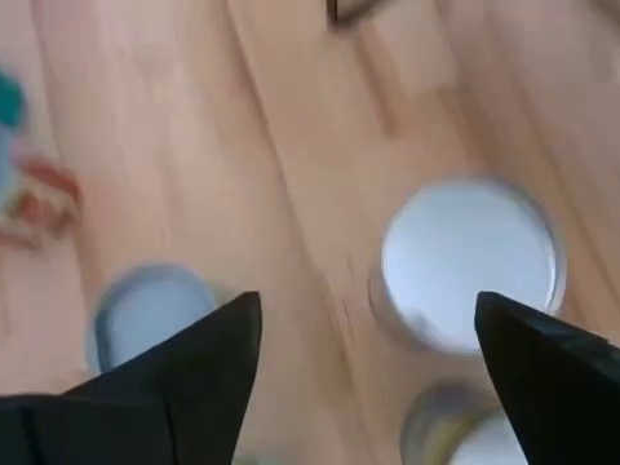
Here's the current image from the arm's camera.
Q1. In which direction and by how much should the end effector translate sideways to align with the can at (472, 240) in meters? Round it. Tell me briefly.
A1. My estimate is 0.04m to the right.

Q2. Would moving the gripper 0.03m in its pointing direction leave it still before the can at (472, 240)? True or false?
A2. True.

